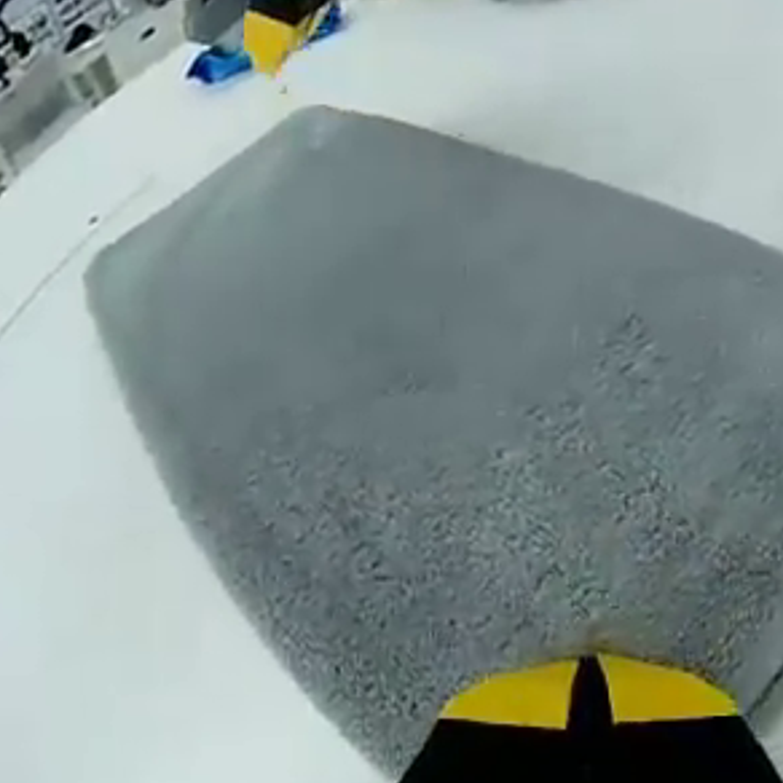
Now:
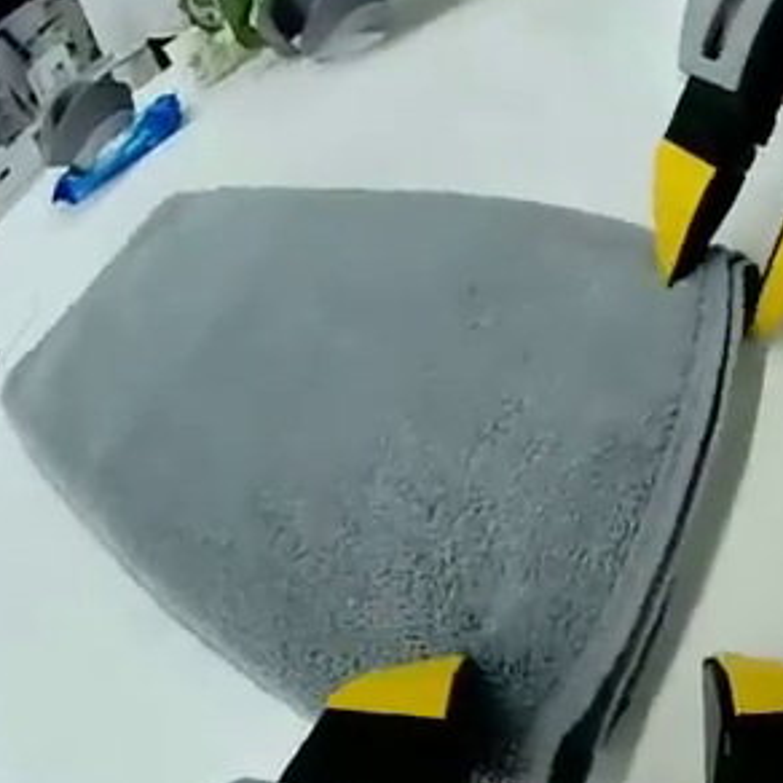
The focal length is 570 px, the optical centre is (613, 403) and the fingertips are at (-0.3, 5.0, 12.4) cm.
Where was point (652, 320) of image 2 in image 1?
out of view
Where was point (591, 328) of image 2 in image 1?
[762, 379]
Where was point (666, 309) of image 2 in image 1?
out of view
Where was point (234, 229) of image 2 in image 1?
[374, 163]
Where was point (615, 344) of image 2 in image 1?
out of view
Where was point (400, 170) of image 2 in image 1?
[568, 141]
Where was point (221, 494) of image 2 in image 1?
[301, 460]
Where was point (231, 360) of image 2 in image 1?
[340, 317]
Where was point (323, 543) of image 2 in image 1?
[405, 545]
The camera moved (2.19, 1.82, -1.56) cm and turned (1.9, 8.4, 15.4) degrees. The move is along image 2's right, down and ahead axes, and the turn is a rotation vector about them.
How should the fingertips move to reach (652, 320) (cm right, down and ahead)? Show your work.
In image 1: out of view, so can't triangulate
Depth by eye ≈ 16.8 cm
Right of the camera = (x − centre x) × depth / focal length = (652 − 613) × 16.8 / 570 = 1.1 cm
Down from the camera = (y − centre y) × depth / focal length = (320 − 403) × 16.8 / 570 = -2.4 cm
Offset = (right, down, depth) − fingertips = (1.1, -2.4, 16.8) − (-0.3, 5.0, 12.4) = (1.4, -7.4, 4.4) cm
Between the fingers? no
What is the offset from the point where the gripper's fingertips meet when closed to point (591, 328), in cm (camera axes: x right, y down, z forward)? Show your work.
In image 1: (762, 379)
Lens distortion: small
Without the rotation = (762, 379) rotated by (-1.9, -8.4, -15.4) degrees = (667, 371)
Shift in x = 667 − 591 = 76 px
Pixels from centre = 667 − 613 = 54 px
Depth = (focal length × move right − pixels from centre × move ahead) / shift = (570 × 2.19 − 54 × (-1.56)) / 76 = (1248.3 − (-84.24)) / 76 = 1332.54 / 76 = 17.5 cm
Right of the camera = (x − centre x) × depth / focal length = (591 − 613) × 17.5 / 570 = -0.7 cm
Down from the camera = (y − centre y) × depth / focal length = (328 − 403) × 17.5 / 570 = -2.3 cm
Offset = (right, down, depth) − fingertips = (-0.7, -2.3, 17.5) − (-0.3, 5.0, 12.4) = (-0.4, -7.3, 5.1) cm
Between the fingers? no
